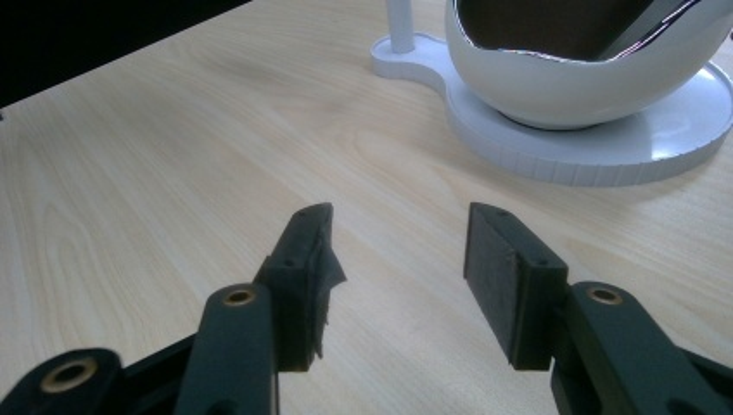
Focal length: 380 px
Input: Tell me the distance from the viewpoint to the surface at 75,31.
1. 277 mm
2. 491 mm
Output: 2
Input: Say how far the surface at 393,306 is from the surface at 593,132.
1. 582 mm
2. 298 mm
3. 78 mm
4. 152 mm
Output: 4
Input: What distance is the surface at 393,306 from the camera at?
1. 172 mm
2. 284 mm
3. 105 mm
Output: 1
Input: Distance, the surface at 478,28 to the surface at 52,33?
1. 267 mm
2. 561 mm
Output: 2
